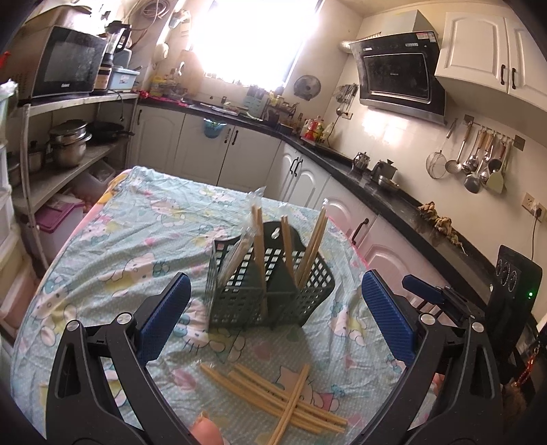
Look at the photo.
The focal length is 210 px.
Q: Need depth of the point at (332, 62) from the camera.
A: roughly 184.5 cm
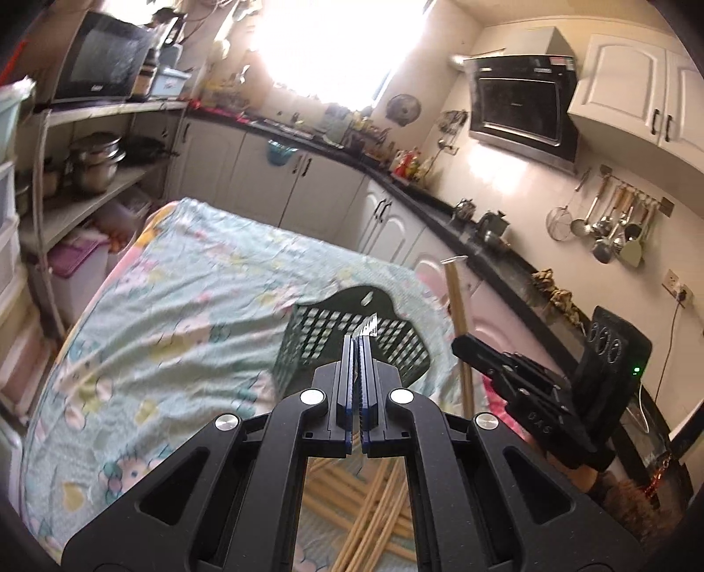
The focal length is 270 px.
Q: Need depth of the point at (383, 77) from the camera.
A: roughly 183.2 cm
